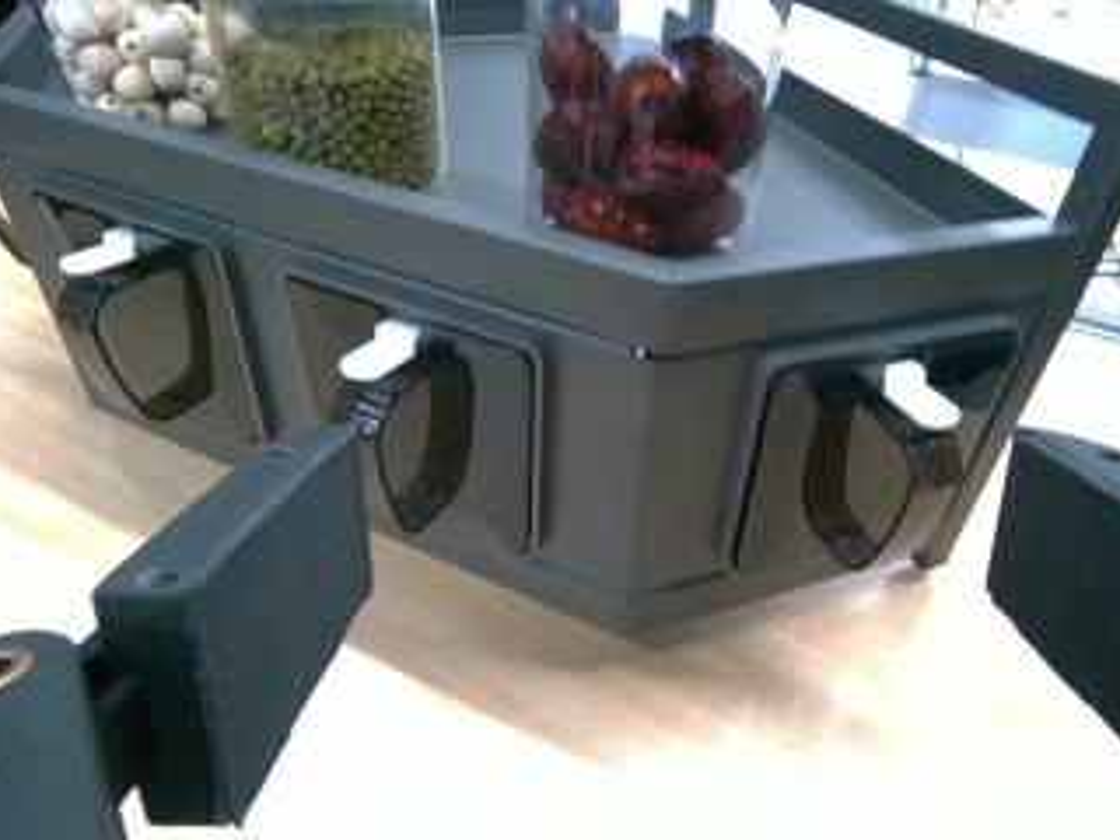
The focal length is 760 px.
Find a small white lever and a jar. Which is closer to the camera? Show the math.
Small white lever: at (908, 393), depth: about 20.0 cm
Jar: at (656, 71), depth: about 17.2 cm
Comparison: 17.2 < 20.0
Answer: jar
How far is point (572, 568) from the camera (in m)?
0.239
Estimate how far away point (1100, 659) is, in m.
0.081
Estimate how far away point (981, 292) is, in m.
0.207
